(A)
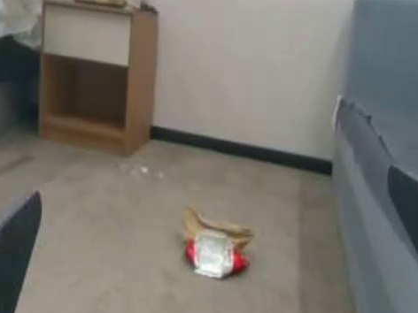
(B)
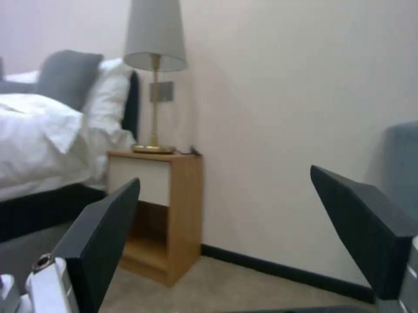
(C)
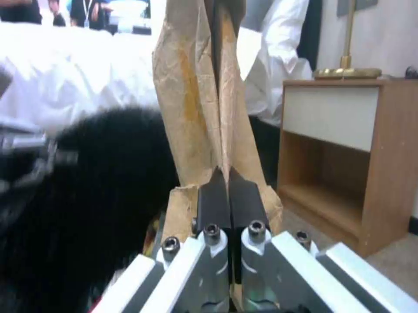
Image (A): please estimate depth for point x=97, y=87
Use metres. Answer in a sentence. The distance from the camera to point x=97, y=87 comes out to 2.01 m.
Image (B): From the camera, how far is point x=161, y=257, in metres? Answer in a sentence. Measured from the camera, point x=161, y=257 is 1.03 m away.
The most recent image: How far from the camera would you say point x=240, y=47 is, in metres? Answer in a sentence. The camera depth at point x=240, y=47 is 0.80 m.
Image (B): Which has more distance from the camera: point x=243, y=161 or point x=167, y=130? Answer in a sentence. Comparing how far point x=167, y=130 and point x=243, y=161 are from the camera, the farther is point x=167, y=130.
